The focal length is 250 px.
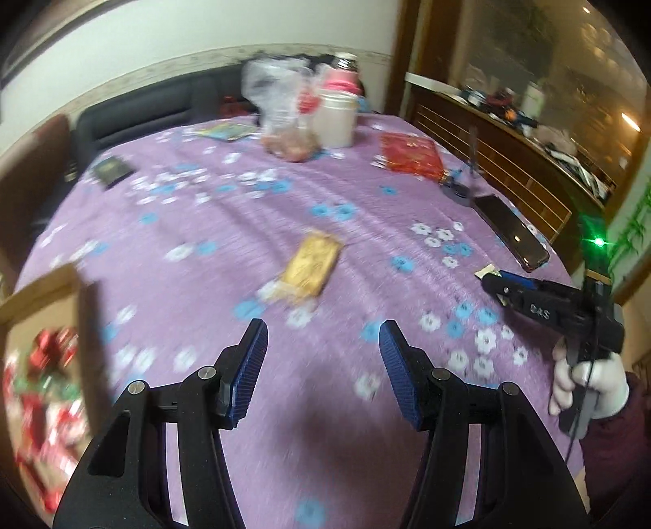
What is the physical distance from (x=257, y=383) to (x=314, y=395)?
0.04m

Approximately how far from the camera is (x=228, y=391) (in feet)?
0.23

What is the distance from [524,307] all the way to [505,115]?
1057mm

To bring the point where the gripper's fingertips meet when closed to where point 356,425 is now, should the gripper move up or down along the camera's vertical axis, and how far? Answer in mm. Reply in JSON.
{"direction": "down", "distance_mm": 80}

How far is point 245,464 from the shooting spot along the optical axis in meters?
0.13

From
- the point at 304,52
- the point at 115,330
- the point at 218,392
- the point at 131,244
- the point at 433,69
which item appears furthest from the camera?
the point at 304,52

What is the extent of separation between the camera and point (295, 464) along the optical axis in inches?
5.14

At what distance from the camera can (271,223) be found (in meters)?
0.28

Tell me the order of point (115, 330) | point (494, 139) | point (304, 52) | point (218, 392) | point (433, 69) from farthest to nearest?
point (304, 52) → point (433, 69) → point (494, 139) → point (115, 330) → point (218, 392)

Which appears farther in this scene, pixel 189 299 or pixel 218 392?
pixel 189 299

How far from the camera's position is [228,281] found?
0.23 metres

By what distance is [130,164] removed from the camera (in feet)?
1.24

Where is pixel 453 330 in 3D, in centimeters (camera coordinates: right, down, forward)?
(12.4, 6.1, 21.0)

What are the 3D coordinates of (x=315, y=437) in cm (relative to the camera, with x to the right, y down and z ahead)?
(-0.5, 12.0, 14.6)

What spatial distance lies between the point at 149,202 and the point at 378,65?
72.84 inches

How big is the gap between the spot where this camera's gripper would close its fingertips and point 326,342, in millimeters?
72

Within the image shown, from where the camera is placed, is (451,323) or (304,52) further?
(304,52)

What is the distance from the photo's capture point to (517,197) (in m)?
0.74

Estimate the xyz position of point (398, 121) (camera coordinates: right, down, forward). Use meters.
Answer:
(0.217, -0.411, 0.603)

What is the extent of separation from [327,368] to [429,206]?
0.912 feet

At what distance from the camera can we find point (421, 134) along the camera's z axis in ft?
1.74

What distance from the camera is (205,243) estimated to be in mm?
254

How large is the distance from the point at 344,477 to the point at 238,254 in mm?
224

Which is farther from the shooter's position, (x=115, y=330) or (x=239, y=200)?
(x=239, y=200)

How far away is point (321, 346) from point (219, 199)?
0.23 m

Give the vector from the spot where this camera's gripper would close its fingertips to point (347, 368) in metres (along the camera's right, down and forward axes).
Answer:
(0.020, 0.045, 0.053)

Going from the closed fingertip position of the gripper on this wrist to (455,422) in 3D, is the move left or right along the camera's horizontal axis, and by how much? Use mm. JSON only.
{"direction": "right", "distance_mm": 38}
